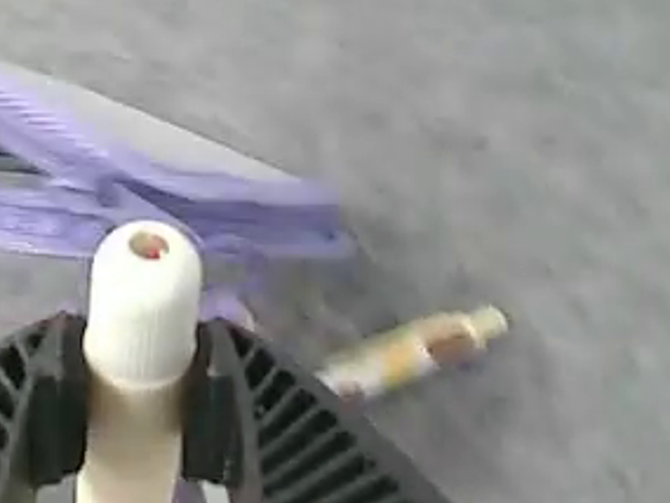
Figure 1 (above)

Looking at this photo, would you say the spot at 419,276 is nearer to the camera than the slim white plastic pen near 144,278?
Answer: nope
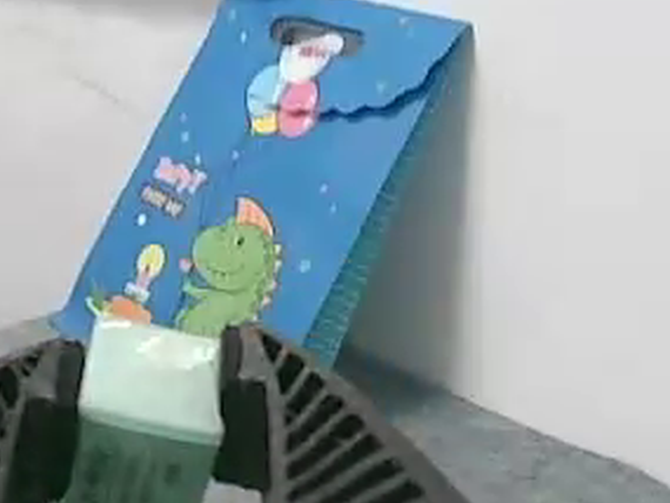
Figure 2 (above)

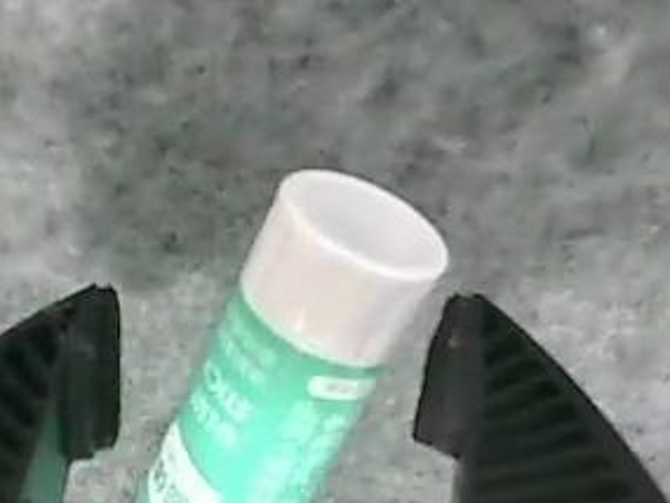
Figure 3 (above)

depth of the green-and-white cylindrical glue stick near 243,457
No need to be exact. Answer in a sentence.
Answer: Its depth is about 117 mm.
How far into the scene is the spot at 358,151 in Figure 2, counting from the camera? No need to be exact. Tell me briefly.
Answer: Somewhere near 568 mm.
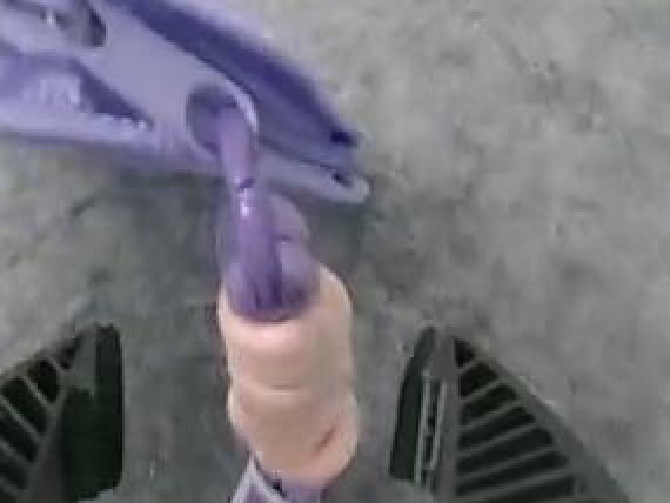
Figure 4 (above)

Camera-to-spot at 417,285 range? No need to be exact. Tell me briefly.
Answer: Close to 276 mm.
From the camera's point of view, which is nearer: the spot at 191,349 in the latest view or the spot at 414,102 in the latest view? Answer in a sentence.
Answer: The spot at 191,349 in the latest view is in front.
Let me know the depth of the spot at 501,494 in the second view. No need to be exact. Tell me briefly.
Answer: 538 mm.
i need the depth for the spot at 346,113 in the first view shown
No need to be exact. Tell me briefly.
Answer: Approximately 413 mm.
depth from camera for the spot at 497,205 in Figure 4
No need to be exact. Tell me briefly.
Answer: Depth: 288 mm.
